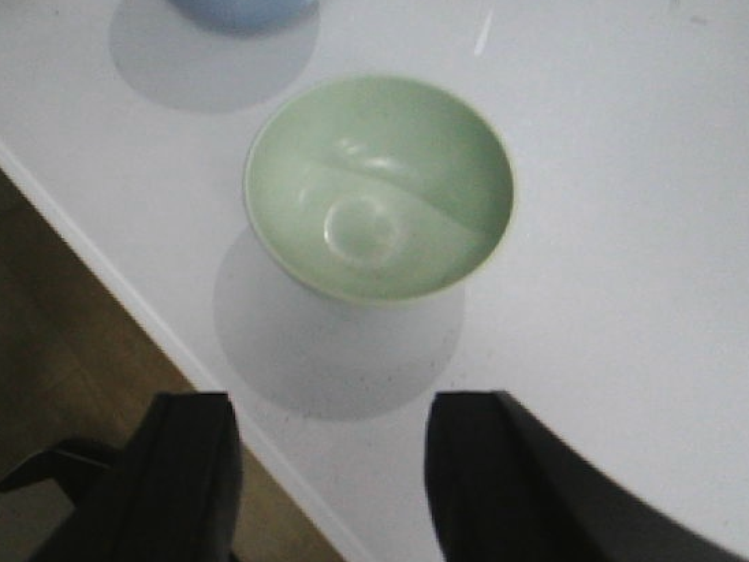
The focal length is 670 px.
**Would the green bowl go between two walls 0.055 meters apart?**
no

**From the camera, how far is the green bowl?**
approx. 0.377 meters

